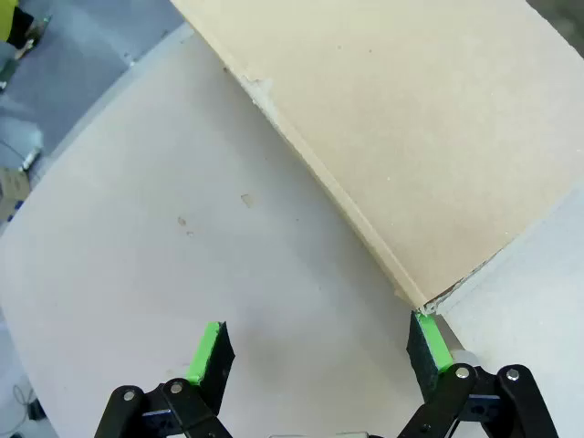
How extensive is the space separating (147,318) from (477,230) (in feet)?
0.853

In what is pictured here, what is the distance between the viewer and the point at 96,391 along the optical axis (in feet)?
0.877

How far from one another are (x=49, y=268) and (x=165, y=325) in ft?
0.558

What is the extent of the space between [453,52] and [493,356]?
0.214m

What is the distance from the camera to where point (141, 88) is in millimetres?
298

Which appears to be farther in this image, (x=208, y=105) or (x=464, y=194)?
(x=208, y=105)

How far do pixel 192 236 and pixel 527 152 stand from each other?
0.793 feet

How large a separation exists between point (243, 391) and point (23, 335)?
0.995ft

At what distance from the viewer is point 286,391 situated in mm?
234

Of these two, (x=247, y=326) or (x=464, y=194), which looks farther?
(x=247, y=326)

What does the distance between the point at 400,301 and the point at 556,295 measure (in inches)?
5.39

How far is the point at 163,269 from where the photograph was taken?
10.47 inches

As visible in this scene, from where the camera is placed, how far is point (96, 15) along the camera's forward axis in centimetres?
129.8

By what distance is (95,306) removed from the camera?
10.92 inches

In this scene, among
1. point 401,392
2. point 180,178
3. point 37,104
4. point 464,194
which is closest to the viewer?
point 464,194

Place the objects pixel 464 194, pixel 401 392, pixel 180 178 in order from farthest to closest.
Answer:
1. pixel 180 178
2. pixel 401 392
3. pixel 464 194

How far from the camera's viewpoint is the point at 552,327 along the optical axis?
0.655ft

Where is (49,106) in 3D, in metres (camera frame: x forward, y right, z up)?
(1.388, -1.328, 0.645)

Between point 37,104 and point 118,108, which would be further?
point 37,104

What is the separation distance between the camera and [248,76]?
15.5cm

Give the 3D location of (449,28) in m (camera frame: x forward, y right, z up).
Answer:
(0.139, 0.082, 0.102)

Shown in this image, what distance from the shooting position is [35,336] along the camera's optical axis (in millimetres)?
294

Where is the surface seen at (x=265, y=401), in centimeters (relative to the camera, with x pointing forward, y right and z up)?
(23.6, -2.1, -14.0)
